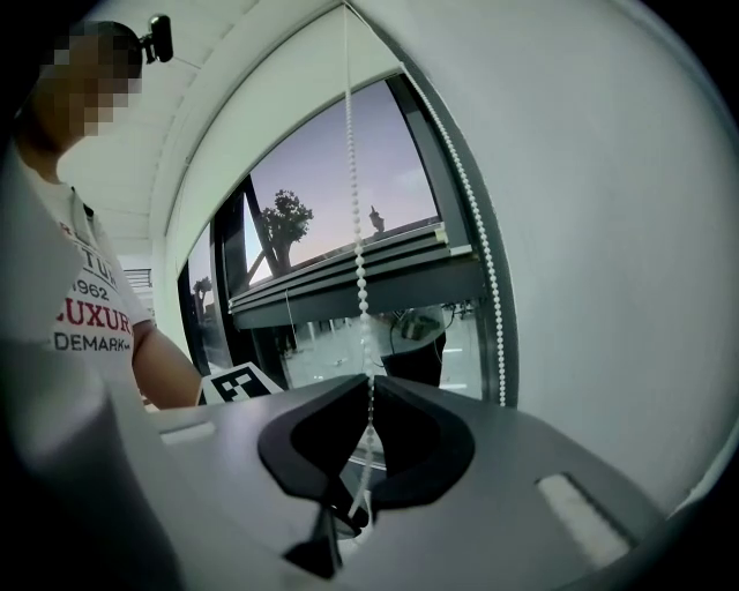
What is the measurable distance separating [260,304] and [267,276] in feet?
0.30

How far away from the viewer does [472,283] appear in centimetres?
25.8

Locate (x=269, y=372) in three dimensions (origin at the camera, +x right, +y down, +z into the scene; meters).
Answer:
(-0.477, 0.370, 0.693)

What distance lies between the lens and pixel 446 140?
21.2cm

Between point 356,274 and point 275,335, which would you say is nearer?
point 356,274

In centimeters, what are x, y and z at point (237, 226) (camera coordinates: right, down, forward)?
(-54.2, -26.0, 56.8)

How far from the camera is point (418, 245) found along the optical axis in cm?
28.3

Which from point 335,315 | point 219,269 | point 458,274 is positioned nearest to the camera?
point 458,274

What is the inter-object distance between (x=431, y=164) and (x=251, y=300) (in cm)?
60.7

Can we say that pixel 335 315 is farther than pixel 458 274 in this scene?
Yes

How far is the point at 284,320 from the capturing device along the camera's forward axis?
0.45 metres

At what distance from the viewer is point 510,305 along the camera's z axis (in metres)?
0.20

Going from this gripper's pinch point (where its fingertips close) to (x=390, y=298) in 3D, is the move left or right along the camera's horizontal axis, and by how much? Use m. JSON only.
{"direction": "right", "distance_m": 0.039}

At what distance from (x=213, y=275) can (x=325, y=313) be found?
23.35 inches

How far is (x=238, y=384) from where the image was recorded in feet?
0.45

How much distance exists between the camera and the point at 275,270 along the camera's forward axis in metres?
0.48

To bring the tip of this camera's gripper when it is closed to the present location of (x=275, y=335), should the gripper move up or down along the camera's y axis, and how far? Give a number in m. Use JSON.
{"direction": "down", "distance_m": 0.151}

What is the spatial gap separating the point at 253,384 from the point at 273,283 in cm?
36.3

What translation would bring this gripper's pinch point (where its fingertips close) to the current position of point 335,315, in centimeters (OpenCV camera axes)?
(-7.5, -0.1, 26.6)

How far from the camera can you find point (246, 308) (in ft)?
1.71

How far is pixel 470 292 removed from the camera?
0.854 feet

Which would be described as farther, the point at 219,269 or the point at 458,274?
the point at 219,269

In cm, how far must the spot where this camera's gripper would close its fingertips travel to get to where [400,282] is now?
21.9

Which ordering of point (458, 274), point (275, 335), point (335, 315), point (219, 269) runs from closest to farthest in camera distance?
point (458, 274) < point (335, 315) < point (219, 269) < point (275, 335)

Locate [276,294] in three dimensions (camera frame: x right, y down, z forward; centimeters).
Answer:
(-26.4, 0.8, 44.1)

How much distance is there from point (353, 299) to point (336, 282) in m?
0.05

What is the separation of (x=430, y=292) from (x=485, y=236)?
12.4 centimetres
